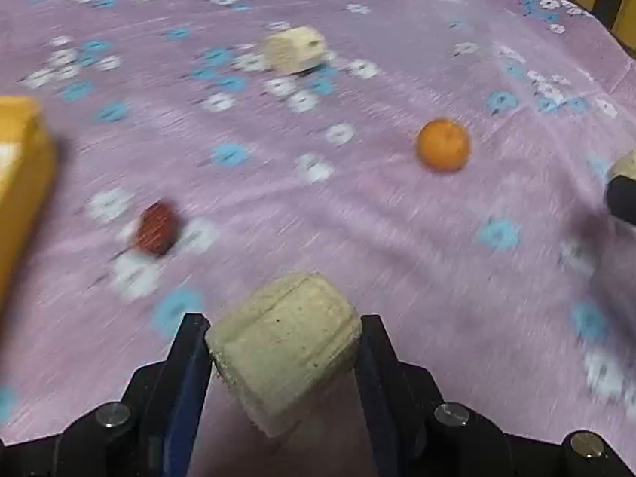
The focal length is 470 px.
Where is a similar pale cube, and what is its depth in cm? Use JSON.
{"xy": [291, 49], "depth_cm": 30.3}
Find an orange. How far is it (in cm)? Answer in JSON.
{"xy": [444, 145], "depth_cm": 24.3}
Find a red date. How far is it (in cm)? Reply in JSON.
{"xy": [156, 226], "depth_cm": 20.4}
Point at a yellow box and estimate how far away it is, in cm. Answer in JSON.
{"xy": [28, 179], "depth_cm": 20.4}
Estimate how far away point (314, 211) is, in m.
0.231
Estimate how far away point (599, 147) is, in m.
0.279
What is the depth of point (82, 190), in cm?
23.6
